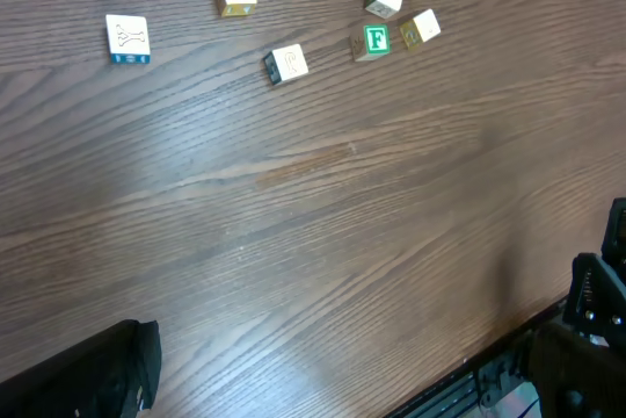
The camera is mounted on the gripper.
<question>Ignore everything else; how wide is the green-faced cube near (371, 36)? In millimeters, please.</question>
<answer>43 millimeters.</answer>
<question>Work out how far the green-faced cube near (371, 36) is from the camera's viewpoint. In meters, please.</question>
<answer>0.406 meters.</answer>
